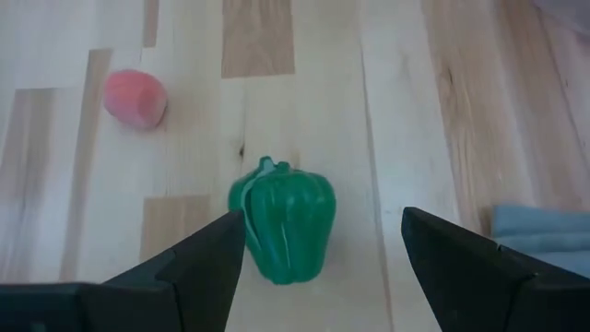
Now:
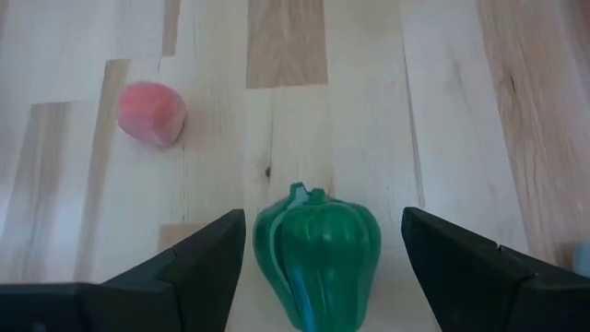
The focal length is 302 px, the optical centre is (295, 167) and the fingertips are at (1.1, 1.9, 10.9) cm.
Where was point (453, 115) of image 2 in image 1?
[401, 102]
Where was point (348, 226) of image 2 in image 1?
[308, 191]
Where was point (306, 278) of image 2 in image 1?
[273, 235]
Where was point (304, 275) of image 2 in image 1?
[271, 232]
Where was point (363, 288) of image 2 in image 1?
[321, 241]
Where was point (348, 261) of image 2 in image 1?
[308, 219]
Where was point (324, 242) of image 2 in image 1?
[287, 204]
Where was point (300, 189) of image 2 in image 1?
[267, 161]
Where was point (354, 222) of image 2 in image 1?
[313, 188]
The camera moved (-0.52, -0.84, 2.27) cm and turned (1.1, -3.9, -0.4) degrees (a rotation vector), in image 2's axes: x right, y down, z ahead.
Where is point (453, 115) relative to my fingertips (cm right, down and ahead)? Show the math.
Match in image 1: (401, 102)
Lens distortion: small
Without the rotation = (401, 102) rotated by (-1.1, 3.9, 0.4) degrees = (425, 107)
Shift in x = 425 - 453 = -28 px
Pixels from centre = 425 - 295 = 130 px
Depth = (focal length * move right - pixels from centre * move ahead) / shift = (302 * (-0.52) - 130 * 2.27) / (-28) = (-157.04 - 295.1) / (-28) = -452.14 / (-28) = 16.1 cm
Right of the camera = (x - centre x) * depth / focal length = (453 - 295) * 16.1 / 302 = 8.4 cm
Down from the camera = (y - centre y) * depth / focal length = (115 - 167) * 16.1 / 302 = -2.8 cm
From the fingertips = (right, down, depth) - fingertips = (8.4, -2.8, 16.1) - (1.1, 1.9, 10.9) = (7.3, -4.7, 5.2) cm
Would closing now pinch that exact spot? no
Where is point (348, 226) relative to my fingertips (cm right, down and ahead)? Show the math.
Match in image 1: (308, 191)
Lens distortion: small
Without the rotation = (308, 191) rotated by (-1.1, 3.9, 0.4) degrees = (329, 197)
Shift in y = 197 - 226 = -29 px
Pixels from centre = 197 - 167 = 30 px
Depth = (focal length * move down - pixels from centre * move ahead) / shift = (302 * (-0.84) - 30 * 2.27) / (-29) = (-253.68 - 68.1) / (-29) = -321.78 / (-29) = 11.1 cm
Right of the camera = (x - centre x) * depth / focal length = (348 - 295) * 11.1 / 302 = 1.9 cm
Down from the camera = (y - centre y) * depth / focal length = (226 - 167) * 11.1 / 302 = 2.2 cm
From the fingertips = (right, down, depth) - fingertips = (1.9, 2.2, 11.1) - (1.1, 1.9, 10.9) = (0.8, 0.3, 0.2) cm
Would closing now pinch that exact spot? yes
